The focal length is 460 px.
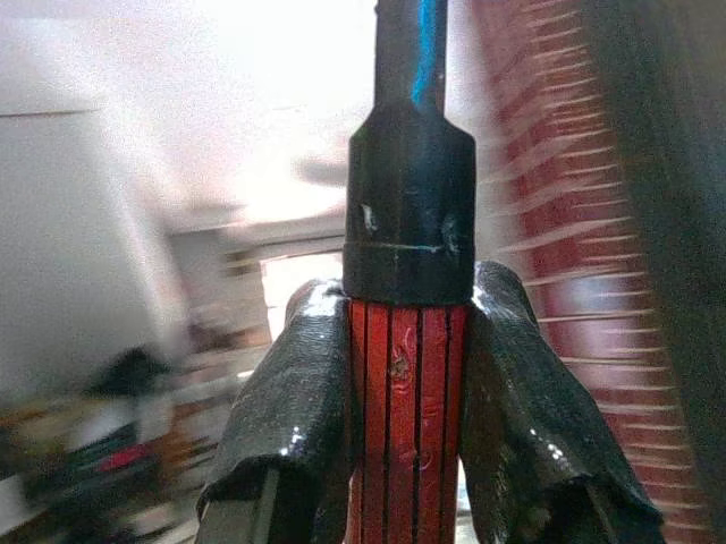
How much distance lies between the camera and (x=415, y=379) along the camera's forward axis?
7.2cm

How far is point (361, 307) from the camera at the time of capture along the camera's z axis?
0.244ft

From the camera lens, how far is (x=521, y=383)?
0.202 feet

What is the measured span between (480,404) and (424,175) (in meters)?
0.035

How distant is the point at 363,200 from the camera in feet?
0.239

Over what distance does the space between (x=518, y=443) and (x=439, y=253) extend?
29 mm

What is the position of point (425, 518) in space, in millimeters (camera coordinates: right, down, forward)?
(10, 42, 78)

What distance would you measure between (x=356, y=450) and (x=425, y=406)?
0.014 m

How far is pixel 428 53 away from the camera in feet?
0.232

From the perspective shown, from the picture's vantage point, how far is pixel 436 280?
7.1 cm

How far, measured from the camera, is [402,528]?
3.09 inches

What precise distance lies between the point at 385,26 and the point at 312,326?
4.8 centimetres

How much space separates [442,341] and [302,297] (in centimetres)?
2.5

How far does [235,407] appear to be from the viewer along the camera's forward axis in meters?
0.063

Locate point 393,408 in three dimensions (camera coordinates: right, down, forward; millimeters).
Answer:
(4, 22, 74)

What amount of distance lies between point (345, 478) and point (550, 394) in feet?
0.096

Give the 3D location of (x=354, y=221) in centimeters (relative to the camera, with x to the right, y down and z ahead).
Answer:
(-0.2, -0.8, 7.5)

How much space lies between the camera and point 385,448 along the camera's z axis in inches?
2.97
